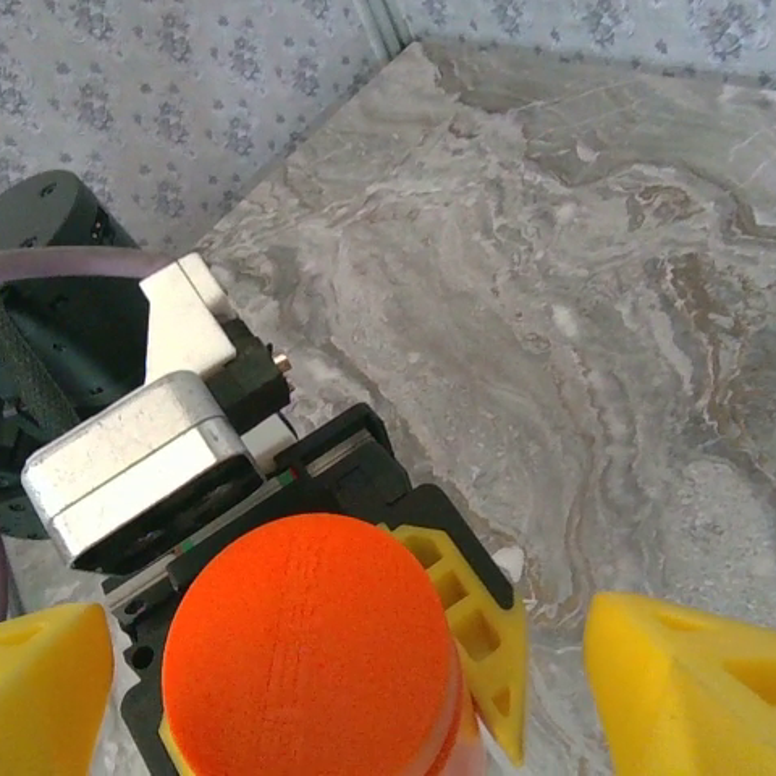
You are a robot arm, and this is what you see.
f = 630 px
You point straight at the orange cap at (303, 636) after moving 0.7 cm left and 0.9 cm down.
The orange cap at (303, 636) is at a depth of 10.3 cm.
